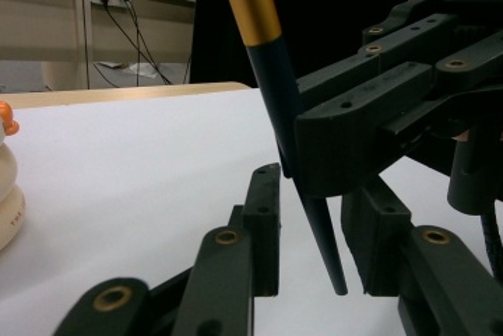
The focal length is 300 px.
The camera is 19.3 cm above the table.
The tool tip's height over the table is 13.4 cm.
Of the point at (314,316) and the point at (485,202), the point at (485,202) is higher.
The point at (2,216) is 3.1 cm above the table.
